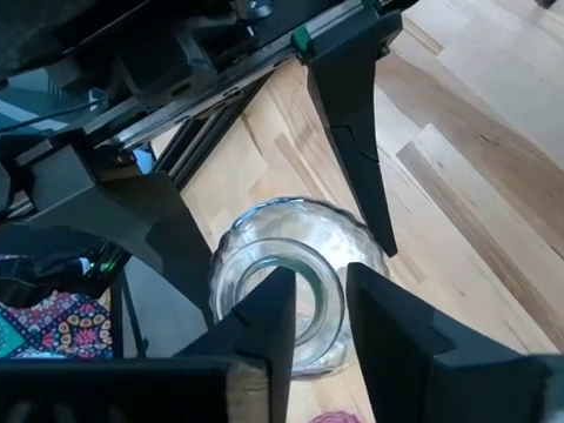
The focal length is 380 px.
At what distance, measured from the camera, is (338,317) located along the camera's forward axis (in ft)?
0.330

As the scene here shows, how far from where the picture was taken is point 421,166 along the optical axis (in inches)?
14.14

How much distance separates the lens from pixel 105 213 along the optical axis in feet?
0.412

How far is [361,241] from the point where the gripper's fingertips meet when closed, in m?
0.018

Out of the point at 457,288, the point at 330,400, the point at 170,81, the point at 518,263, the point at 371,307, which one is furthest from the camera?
the point at 330,400

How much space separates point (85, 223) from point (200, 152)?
467 millimetres

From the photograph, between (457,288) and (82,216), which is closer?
(82,216)

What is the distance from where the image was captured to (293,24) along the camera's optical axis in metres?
0.122

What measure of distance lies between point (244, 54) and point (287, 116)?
36.9cm

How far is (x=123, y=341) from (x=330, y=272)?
7.880 ft

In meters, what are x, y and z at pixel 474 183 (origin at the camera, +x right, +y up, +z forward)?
(0.166, 0.024, 0.324)

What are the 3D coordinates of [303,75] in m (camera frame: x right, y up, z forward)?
(0.028, 0.170, 0.478)

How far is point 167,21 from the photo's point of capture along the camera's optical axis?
4.06 inches

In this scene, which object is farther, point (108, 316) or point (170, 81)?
point (108, 316)

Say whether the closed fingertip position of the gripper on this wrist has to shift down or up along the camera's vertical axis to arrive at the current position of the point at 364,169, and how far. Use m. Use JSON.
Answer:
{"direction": "up", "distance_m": 0.033}

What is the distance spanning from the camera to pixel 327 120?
0.401 feet

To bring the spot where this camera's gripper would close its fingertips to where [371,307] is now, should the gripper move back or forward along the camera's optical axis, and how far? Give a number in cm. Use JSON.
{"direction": "back", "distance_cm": 2.3}

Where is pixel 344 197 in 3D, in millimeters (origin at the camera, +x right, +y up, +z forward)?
(68, 15, 410)

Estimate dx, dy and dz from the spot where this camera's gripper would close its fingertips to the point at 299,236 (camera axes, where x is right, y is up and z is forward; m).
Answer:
(-0.008, 0.011, 0.011)

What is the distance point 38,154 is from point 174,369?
0.373 ft

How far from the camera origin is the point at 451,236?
1.084ft

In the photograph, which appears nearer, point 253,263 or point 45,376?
point 45,376

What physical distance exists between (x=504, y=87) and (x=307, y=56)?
27.9 centimetres

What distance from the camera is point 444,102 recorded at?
0.353 m

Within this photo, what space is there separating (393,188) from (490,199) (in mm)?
90

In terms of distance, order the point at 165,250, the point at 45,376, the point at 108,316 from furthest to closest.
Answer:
1. the point at 108,316
2. the point at 165,250
3. the point at 45,376

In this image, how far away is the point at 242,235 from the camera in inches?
5.01
